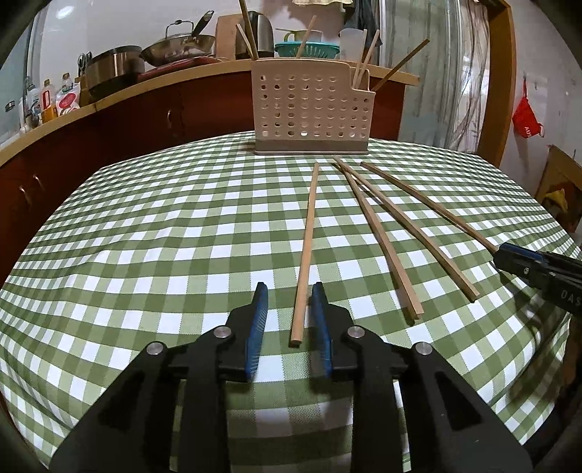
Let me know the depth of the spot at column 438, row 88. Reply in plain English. Measured from the camera, the spot at column 438, row 88 is 1.155 meters away.
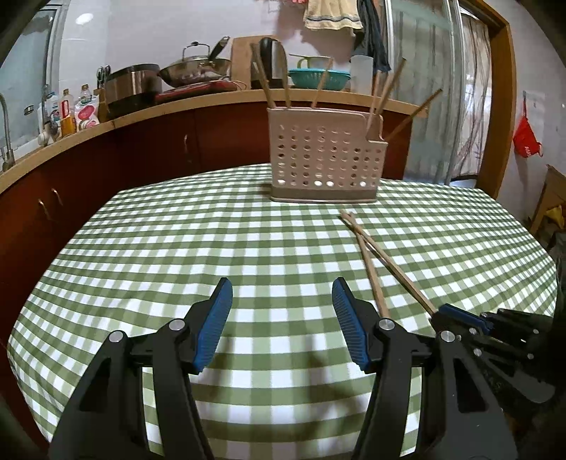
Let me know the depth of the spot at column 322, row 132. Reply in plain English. Measured from the camera, the spot at column 322, row 132 is 0.281 meters away.
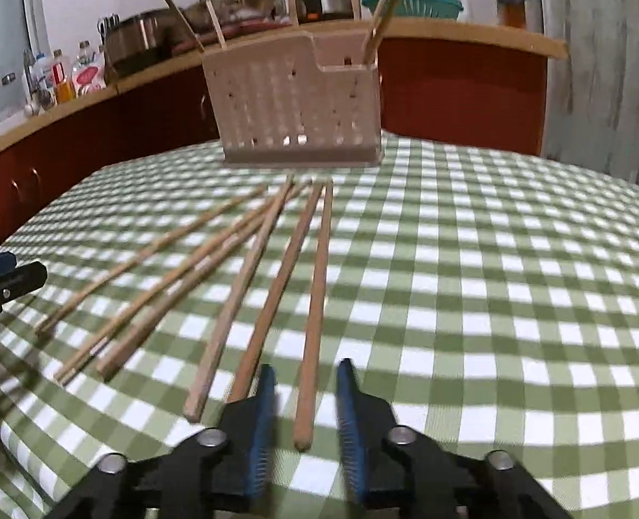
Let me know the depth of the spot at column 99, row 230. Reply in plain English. Measured from the camera, the spot at column 99, row 230 is 0.299 meters away.
